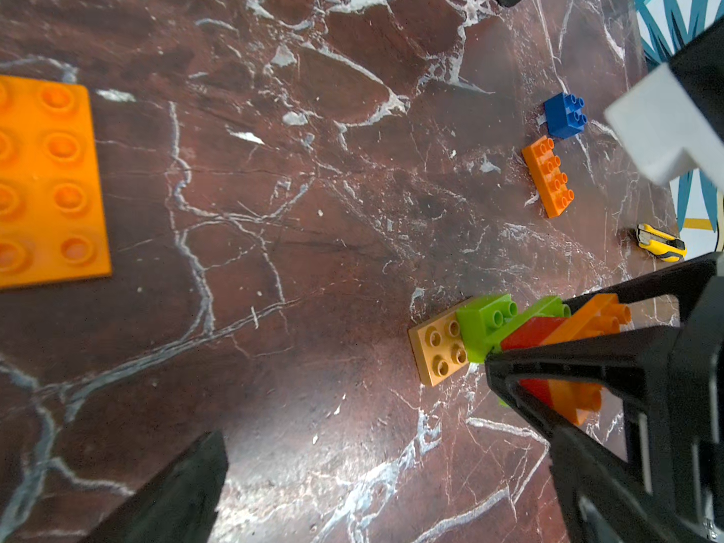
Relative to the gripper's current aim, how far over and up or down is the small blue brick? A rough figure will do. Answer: 0.17 meters right, then 0.05 meters up.
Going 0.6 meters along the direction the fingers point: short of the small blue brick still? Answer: No.
